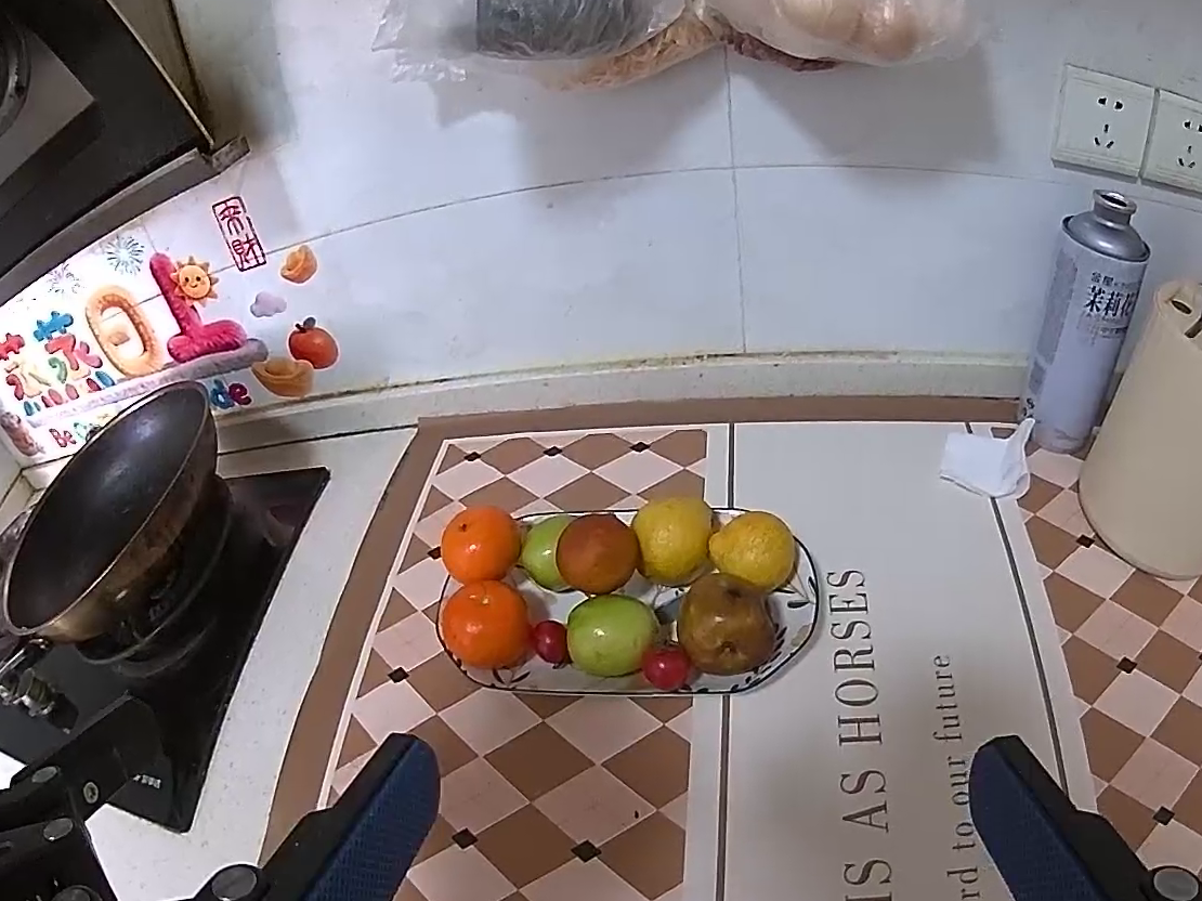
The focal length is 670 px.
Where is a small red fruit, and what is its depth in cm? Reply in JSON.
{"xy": [666, 669], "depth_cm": 41.1}
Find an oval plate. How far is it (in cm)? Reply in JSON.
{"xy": [793, 605], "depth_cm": 46.5}
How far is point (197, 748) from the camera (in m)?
0.428
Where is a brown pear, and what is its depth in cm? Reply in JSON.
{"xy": [727, 630], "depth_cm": 40.3}
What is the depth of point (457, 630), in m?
0.429
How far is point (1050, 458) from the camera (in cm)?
56.3
